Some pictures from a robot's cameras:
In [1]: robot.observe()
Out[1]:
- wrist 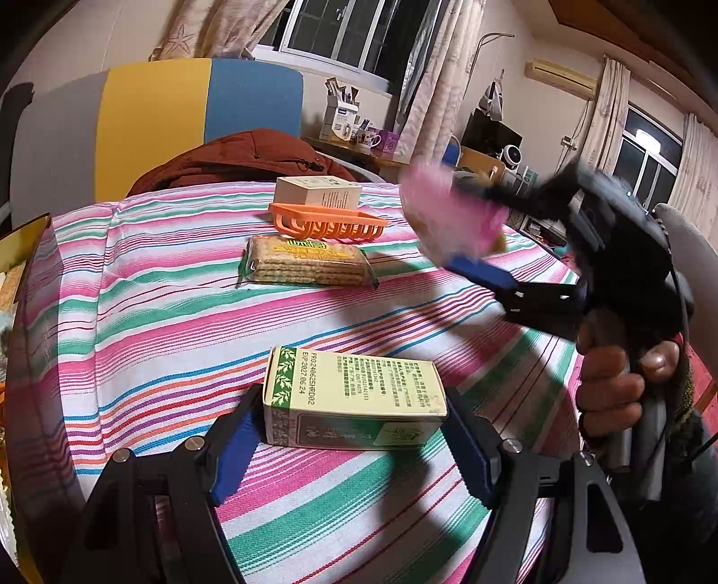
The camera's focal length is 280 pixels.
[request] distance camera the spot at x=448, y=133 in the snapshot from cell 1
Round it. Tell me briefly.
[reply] 1.43m, roughly.
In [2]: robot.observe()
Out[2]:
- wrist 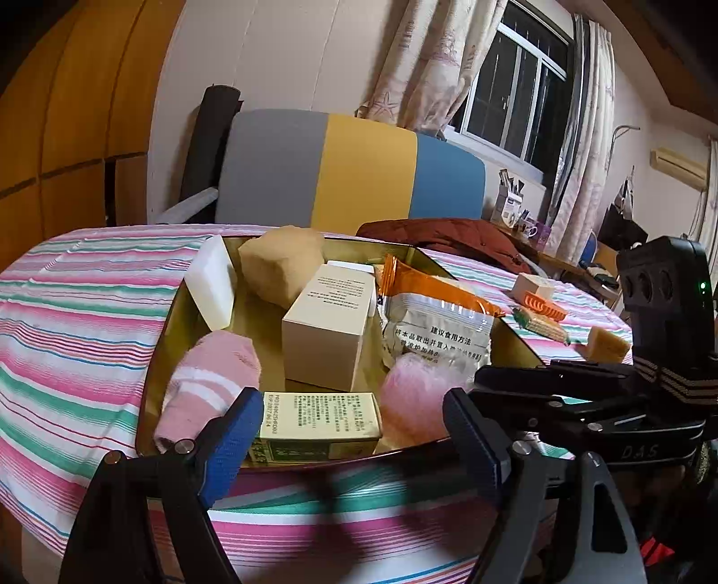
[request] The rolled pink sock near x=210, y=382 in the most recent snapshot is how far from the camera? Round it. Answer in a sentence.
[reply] It's about 0.12m away.
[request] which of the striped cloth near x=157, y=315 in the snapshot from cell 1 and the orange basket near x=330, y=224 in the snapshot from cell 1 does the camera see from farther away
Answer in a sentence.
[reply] The orange basket is the more distant one.
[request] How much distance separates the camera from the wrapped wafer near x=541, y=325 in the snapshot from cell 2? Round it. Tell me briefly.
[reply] Somewhere near 0.35m.
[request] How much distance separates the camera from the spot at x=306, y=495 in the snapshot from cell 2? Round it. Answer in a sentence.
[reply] I'd estimate 0.12m.
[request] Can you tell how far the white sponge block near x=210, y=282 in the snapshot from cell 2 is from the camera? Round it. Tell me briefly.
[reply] Roughly 0.20m.
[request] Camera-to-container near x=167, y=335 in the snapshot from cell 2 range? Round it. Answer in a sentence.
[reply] That's 0.14m.
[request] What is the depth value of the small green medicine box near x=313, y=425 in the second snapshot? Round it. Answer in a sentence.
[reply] Its depth is about 0.13m.
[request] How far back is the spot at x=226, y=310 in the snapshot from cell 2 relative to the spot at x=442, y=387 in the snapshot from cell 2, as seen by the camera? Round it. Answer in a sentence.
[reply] I'd say 0.07m.
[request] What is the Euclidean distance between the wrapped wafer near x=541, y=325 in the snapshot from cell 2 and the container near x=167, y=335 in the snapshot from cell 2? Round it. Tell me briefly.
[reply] Approximately 0.45m.
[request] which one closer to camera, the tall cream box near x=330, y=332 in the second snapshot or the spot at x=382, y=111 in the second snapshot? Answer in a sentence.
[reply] It's the tall cream box near x=330, y=332 in the second snapshot.
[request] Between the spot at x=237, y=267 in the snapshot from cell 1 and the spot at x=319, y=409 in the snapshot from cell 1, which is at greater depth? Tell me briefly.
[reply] Probably the spot at x=237, y=267 in the snapshot from cell 1.
